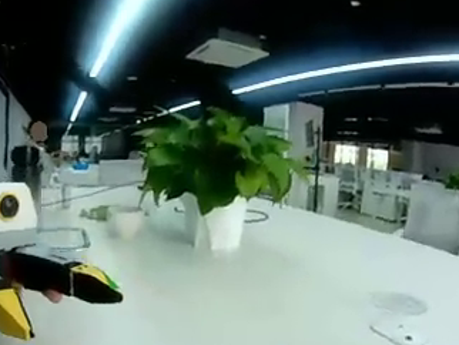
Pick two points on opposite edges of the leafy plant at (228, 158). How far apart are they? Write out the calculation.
Physical size ≈ 29.4 cm
Opposite edges: (146, 171), (286, 149)
Size in the image = √((286 - 146)² + (171 - 149)²) = 142 px
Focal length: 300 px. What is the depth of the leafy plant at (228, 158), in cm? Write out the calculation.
Distance = focal length × physical size / size in the image = 300 × 29.4 / 142 = 62.1 cm
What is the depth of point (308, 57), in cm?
375.1
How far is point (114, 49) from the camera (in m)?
4.129
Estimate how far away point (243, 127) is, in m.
0.590
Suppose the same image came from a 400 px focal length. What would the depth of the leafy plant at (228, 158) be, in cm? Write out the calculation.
Distance = focal length × physical size / size in the image = 400 × 29.4 / 142 = 82.8 cm
